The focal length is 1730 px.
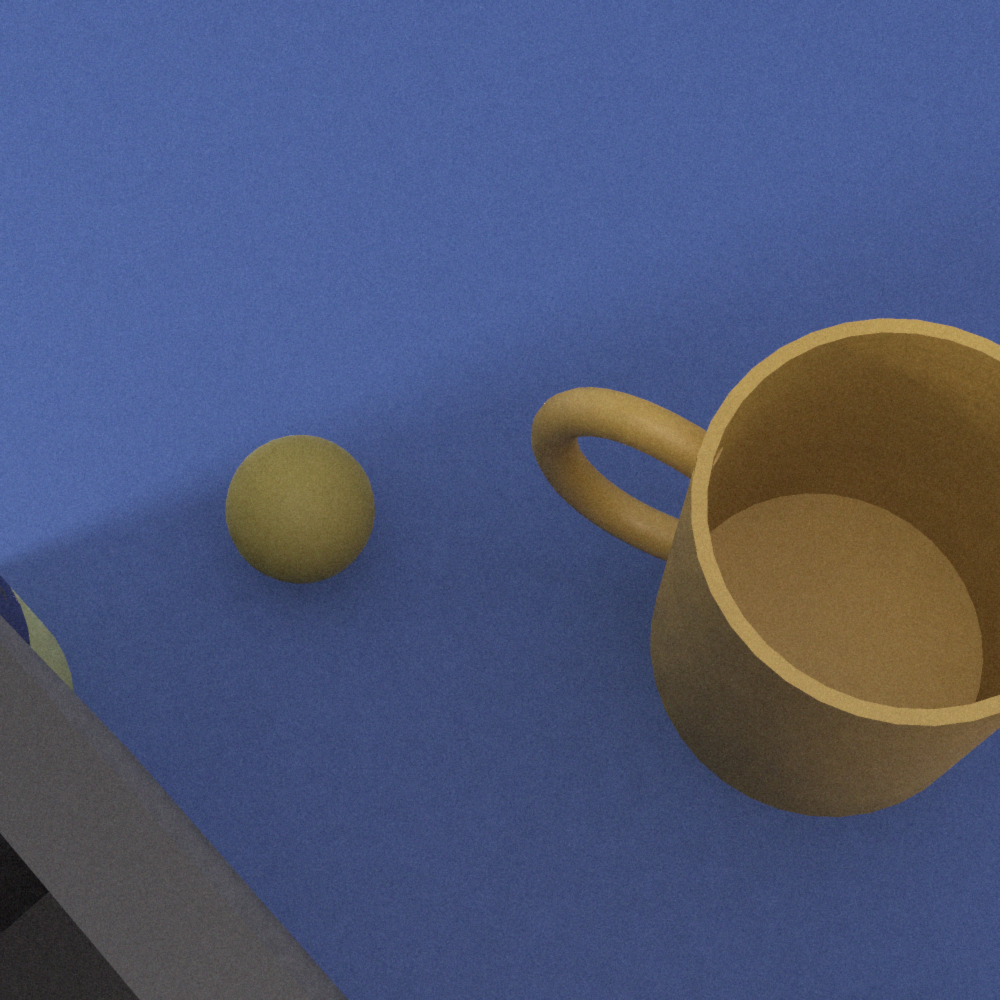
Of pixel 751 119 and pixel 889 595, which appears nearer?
pixel 889 595

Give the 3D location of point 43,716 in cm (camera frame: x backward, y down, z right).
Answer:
(-17.7, 2.2, -4.7)

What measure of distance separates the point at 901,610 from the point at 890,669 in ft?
0.048

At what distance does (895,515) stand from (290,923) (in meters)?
0.170

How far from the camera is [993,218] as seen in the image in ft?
1.464

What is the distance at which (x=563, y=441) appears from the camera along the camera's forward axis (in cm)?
35.9

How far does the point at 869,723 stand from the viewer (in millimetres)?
310

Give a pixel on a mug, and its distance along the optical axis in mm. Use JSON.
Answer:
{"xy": [818, 560], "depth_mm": 410}

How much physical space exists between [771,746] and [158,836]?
198 mm

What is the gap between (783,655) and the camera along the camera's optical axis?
402 millimetres

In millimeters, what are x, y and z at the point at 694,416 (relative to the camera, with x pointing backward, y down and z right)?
(-427, -21, 48)

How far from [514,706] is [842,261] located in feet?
0.470

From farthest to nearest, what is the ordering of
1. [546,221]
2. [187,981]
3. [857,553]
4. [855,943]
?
[546,221], [857,553], [855,943], [187,981]

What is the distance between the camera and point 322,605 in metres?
0.410

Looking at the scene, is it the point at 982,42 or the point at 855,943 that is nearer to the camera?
the point at 855,943

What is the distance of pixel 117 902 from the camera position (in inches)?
6.71

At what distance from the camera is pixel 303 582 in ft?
1.302

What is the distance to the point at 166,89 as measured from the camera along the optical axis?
1.508 ft
